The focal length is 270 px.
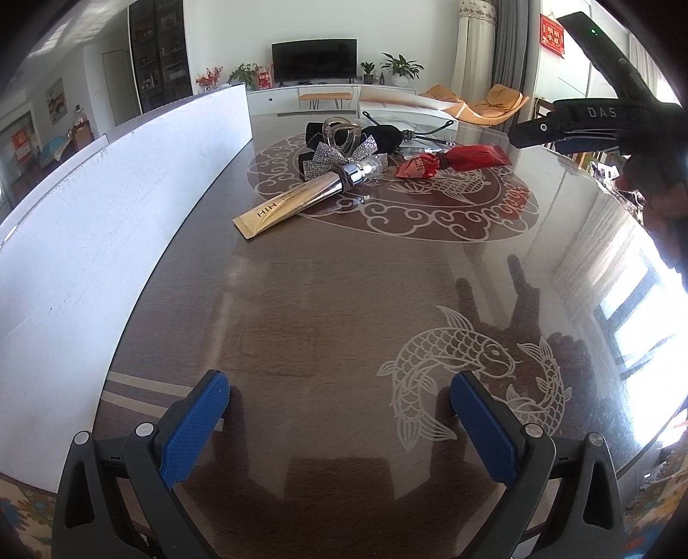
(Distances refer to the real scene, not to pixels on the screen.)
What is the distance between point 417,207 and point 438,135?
0.299 metres

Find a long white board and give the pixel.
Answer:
(107, 207)

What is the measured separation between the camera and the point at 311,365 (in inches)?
4.80

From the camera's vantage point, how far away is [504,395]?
0.107 meters

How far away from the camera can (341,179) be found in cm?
20.6

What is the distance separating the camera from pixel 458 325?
0.135m

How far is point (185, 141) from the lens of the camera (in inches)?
7.18

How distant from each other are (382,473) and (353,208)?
186mm

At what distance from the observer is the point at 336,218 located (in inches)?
7.80

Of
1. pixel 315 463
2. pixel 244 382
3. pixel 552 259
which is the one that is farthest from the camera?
pixel 552 259

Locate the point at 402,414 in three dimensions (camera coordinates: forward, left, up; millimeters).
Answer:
(106, -29, -51)

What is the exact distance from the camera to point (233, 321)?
138 mm

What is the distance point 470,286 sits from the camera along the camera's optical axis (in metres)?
0.153

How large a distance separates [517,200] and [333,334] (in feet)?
0.874

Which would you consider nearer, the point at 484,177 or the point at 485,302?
the point at 485,302

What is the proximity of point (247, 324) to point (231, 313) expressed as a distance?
1.4 cm

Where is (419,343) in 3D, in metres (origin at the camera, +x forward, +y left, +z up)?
(0.128, -0.042, -0.023)

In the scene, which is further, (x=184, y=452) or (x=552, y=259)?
(x=552, y=259)
